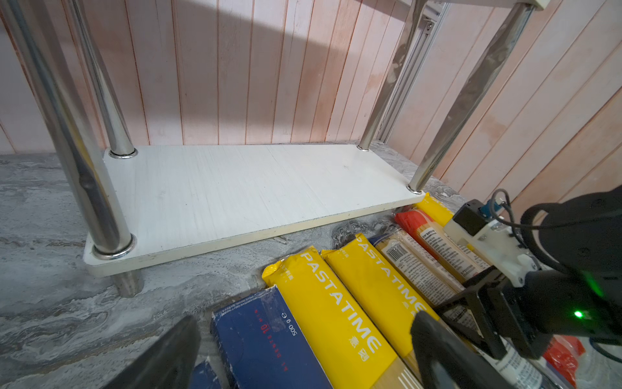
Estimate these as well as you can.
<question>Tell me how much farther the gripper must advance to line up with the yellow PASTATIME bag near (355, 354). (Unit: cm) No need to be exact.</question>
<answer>6 cm</answer>
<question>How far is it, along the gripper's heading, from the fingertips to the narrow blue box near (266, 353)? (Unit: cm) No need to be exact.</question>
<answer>5 cm</answer>
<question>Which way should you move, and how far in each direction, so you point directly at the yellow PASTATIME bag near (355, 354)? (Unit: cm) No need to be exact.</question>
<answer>5 cm to the right, then 13 cm down</answer>
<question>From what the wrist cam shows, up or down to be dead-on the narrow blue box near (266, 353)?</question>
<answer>down</answer>
